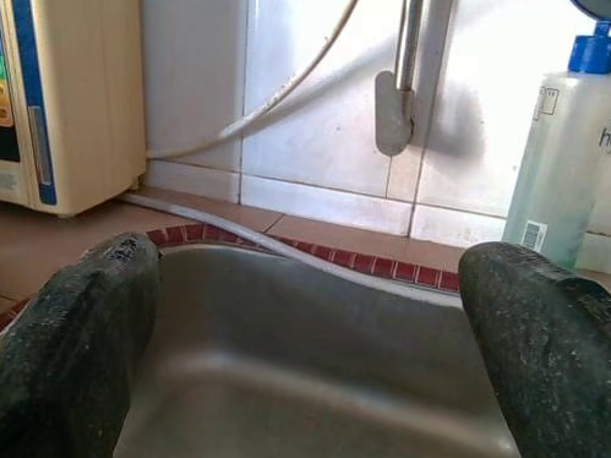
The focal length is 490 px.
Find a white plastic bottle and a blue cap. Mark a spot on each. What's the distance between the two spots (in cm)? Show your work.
White plastic bottle: at (577, 116), depth ≈ 35.6 cm
Blue cap: at (596, 52), depth ≈ 35.1 cm
Gap in the image plane ≈ 4.8 cm
Depth gap = 35.6 − 35.1 = 0.5 cm
Straight-line distance = √(gap in the image plane² + depth gap²) = √(4.8² + 0.5²) = 4.8 cm
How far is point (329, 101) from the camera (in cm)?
47.6
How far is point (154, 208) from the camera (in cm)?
51.9
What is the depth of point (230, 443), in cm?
43.1
